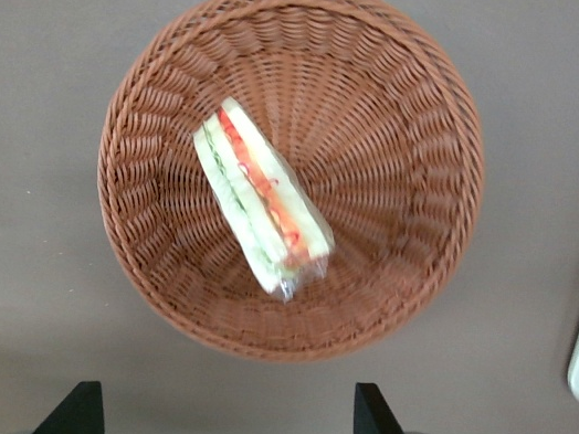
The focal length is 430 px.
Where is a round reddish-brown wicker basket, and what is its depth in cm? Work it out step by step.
Position in the image: (404, 114)
Edge pixels: (98, 171), (482, 171)
Size in the image = 482 − 98 = 384 px
Physical size ≈ 28.7 cm
Depth = focal length × physical size ÷ size in the image = 430 × 28.7 ÷ 384 = 32.1 cm
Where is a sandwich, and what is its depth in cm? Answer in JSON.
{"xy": [261, 197], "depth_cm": 28.4}
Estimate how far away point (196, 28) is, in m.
0.287
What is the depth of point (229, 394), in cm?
45.3
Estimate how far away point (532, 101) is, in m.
0.352
